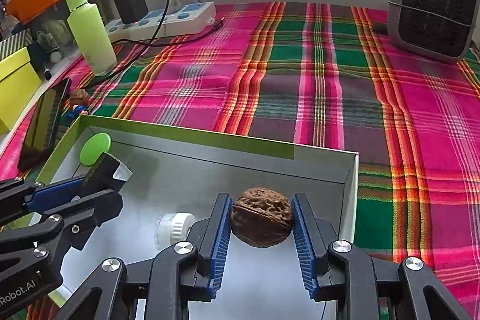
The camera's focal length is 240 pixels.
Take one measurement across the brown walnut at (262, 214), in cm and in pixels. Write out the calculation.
Actual size ≈ 3.0 cm
Edge pixels: (254, 247), (270, 188)
Size in the image = √((270 − 254)² + (247 − 188)²) = 61 px
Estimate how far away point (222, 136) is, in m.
0.153
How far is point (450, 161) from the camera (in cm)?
15.5
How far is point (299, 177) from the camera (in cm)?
16.3
